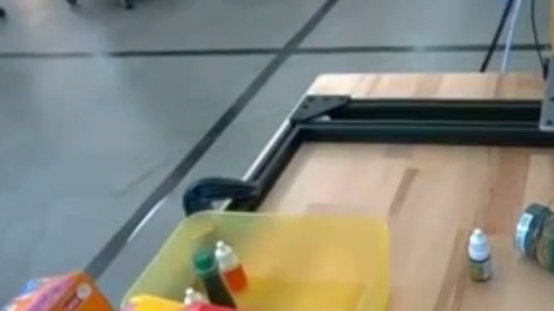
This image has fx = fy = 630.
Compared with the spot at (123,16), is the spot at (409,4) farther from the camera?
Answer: No.
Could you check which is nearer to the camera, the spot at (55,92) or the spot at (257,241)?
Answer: spot at (257,241)
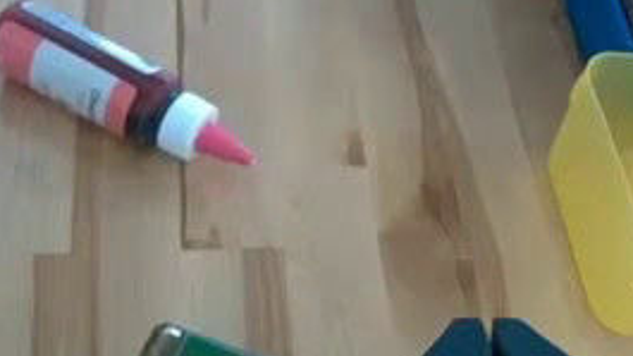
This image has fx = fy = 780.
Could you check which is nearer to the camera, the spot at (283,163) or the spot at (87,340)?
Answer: spot at (87,340)
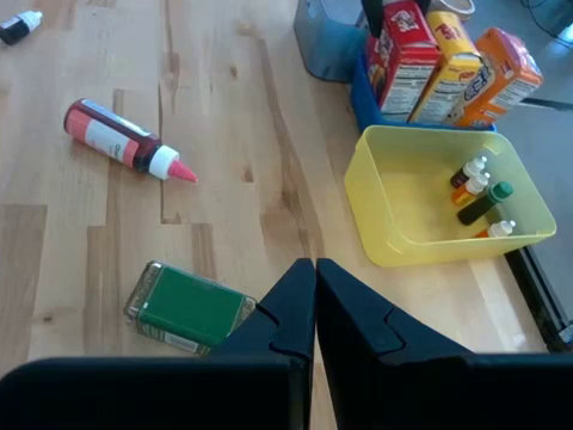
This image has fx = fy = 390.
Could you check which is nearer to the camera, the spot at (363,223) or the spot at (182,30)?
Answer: spot at (363,223)
